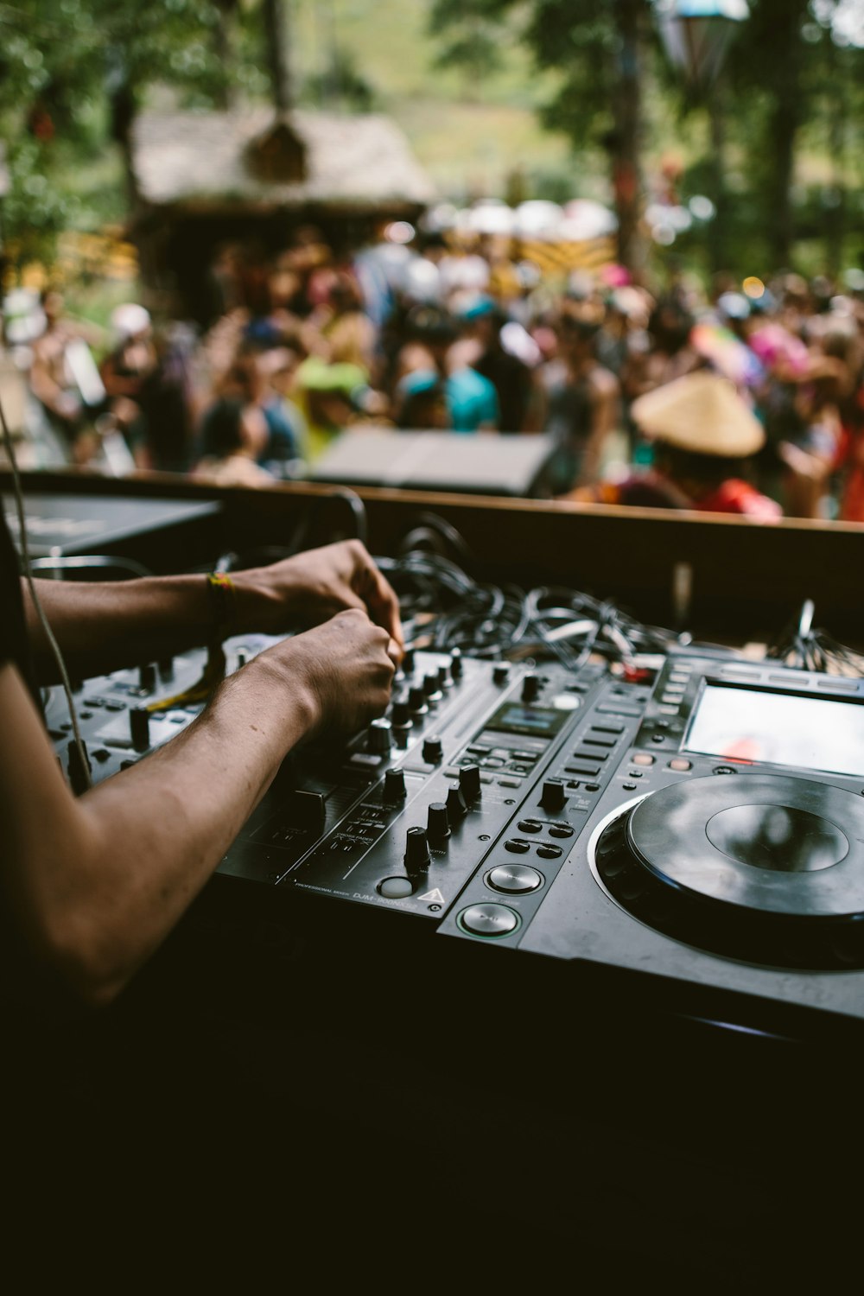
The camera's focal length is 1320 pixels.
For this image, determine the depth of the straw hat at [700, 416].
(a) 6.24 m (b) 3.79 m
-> b
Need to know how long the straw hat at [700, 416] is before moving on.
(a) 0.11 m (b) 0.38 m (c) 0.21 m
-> b
